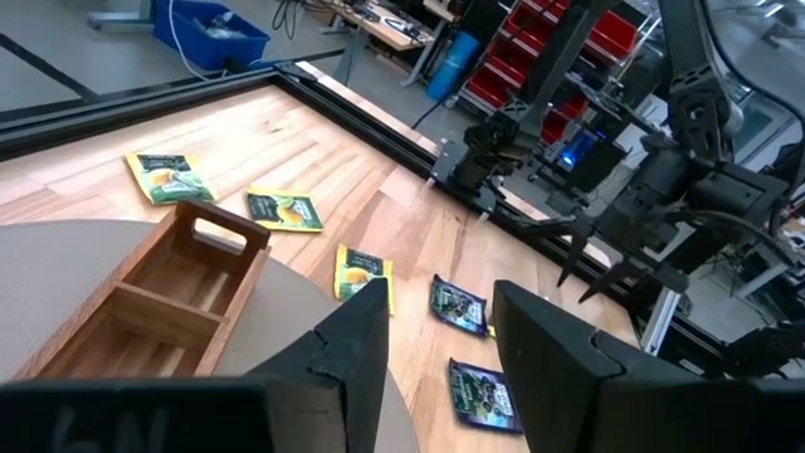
- the wooden tray located at 150,296 forward offset from the gripper tips along the tool axis: 12.1 cm
- the wooden tray located at 150,296 lateral offset from jaws: Left by 16.6 cm
